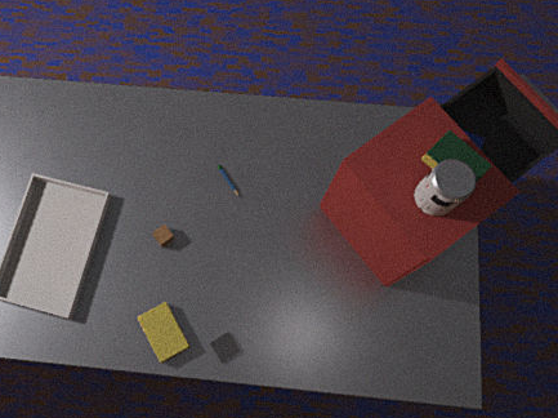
Given 0.6 metres, is the tray located at (50, 245) nearer the camera than that?
A) No B) Yes
A) No
Guess how far pixel (431, 235) is from the lens.
A) 1.96 metres B) 1.19 metres C) 0.72 metres D) 3.22 metres
B) 1.19 metres
Would you say the can located at (445, 187) lies more than 0.5 metres from where the camera is?
A) No B) Yes
B) Yes
Pixel (447, 385) nearer to the lens than pixel (545, 222)?
A) Yes B) No
A) Yes
Find the distance between the tile located at (224, 347) and the sponge located at (164, 332).
A) 0.04 metres B) 0.25 metres C) 0.14 metres D) 0.08 metres
C) 0.14 metres
How far does pixel (527, 81) lie from the point of view of this shot?
A) 1.35 metres B) 2.73 metres C) 1.92 metres D) 3.89 metres
A) 1.35 metres
Distance, the can located at (445, 187) to the tray located at (50, 245)?
A) 0.89 metres B) 1.89 metres
A) 0.89 metres
i need the depth for the tile located at (224, 347)
A) 0.70 metres B) 1.39 metres
B) 1.39 metres
